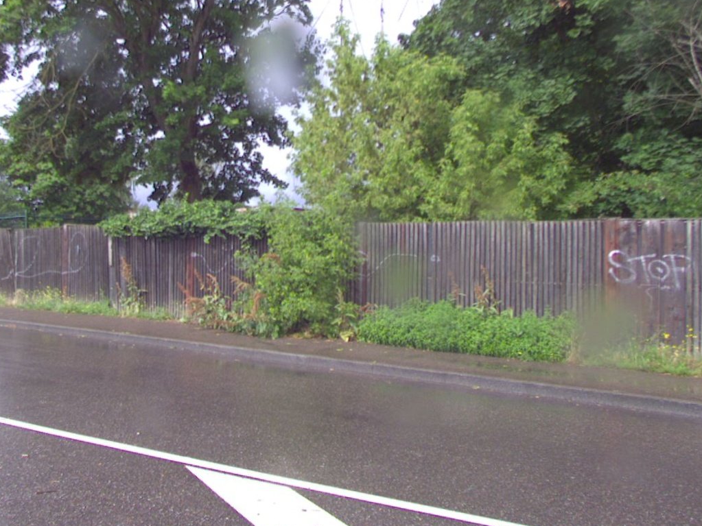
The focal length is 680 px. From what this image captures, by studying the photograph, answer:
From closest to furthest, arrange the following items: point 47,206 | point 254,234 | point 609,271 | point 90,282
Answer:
1. point 609,271
2. point 254,234
3. point 90,282
4. point 47,206

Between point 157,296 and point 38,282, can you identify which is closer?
point 157,296

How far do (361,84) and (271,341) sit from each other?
19.8 feet

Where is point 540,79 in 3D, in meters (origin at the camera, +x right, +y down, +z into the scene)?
(3.74, -3.63, 14.62)

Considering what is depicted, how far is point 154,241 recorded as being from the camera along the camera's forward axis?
48.0ft

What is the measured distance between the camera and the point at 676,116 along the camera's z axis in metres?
13.3

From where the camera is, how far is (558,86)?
45.9 ft

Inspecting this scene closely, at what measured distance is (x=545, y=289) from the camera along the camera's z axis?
37.0ft

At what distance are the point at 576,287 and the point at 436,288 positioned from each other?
212 centimetres

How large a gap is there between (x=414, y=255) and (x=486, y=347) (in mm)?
2125

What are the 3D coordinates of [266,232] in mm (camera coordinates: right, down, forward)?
(-1657, -568, 13335)

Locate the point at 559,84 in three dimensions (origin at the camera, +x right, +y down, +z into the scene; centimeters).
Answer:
(392, -335, 1396)

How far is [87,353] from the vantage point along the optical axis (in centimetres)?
1560

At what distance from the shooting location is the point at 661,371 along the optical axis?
394 inches

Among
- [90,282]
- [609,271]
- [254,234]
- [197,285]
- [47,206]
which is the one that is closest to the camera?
[609,271]

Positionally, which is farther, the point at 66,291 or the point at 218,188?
the point at 218,188

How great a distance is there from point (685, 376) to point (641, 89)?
722 centimetres

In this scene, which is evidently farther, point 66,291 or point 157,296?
point 66,291

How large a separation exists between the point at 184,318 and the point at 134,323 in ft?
3.48

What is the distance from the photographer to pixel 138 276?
48.9 ft

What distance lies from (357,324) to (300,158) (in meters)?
4.45

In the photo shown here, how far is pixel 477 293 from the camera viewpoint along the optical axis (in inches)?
461

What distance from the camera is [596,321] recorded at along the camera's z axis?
10870mm
